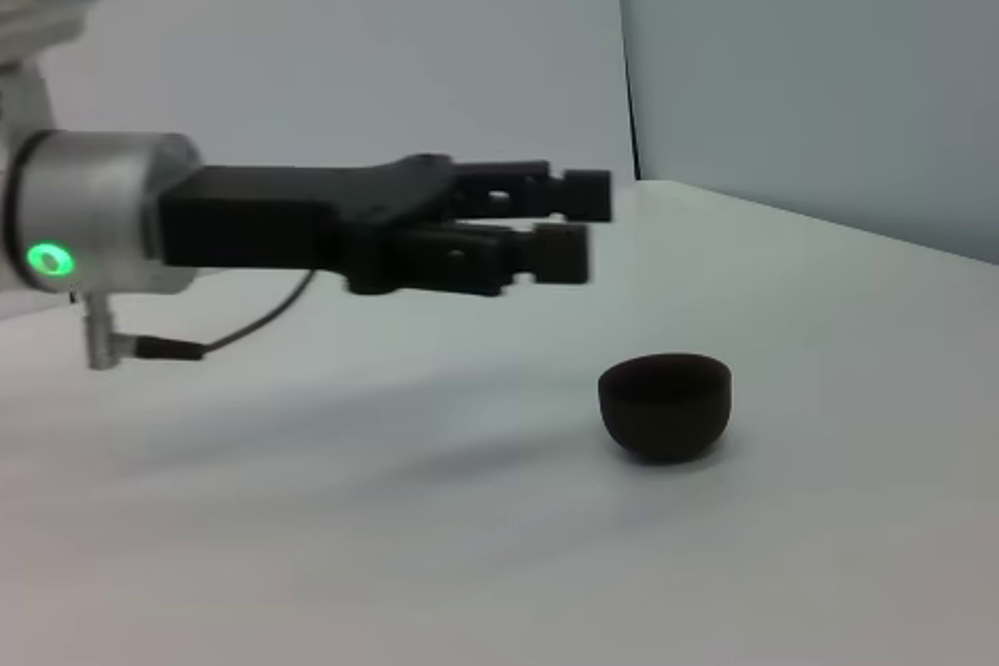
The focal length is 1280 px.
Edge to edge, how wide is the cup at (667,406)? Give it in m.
0.05m

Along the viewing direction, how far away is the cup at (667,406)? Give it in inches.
18in

